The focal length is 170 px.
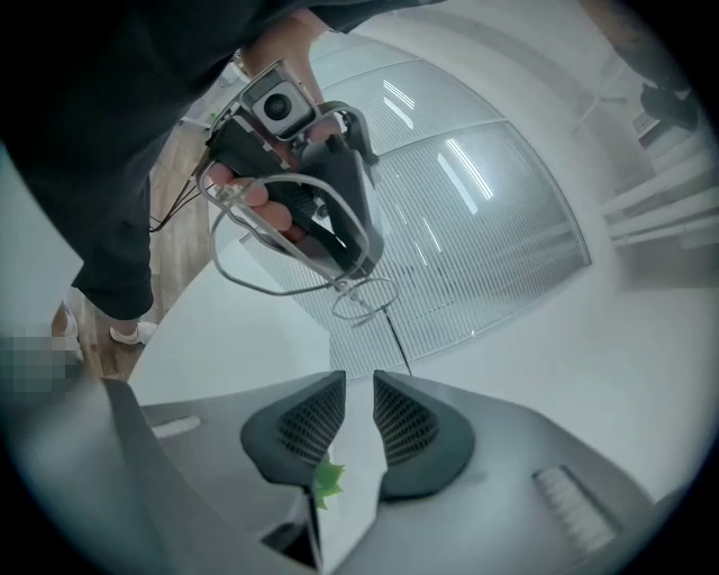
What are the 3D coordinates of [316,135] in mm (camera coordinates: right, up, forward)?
(-33, 117, 103)

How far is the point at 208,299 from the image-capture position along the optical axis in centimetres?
33.5

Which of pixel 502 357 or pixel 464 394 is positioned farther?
pixel 502 357

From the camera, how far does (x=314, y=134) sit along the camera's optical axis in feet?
0.336

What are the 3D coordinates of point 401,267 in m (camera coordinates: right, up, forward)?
(0.187, 0.086, 0.737)

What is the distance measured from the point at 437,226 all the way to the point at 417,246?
0.445ft

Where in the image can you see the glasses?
(265, 290)

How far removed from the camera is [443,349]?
681 mm

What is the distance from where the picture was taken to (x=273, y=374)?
42.0cm

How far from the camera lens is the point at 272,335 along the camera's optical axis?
1.597 ft

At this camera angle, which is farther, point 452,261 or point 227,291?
point 452,261

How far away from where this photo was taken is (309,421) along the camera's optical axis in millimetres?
67

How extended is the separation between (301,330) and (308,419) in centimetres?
61.4

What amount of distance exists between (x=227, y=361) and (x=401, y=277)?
68.1 cm

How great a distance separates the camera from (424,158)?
712mm

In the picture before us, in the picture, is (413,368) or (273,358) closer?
(273,358)

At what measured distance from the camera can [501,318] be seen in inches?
25.03

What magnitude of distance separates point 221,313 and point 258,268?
0.763ft
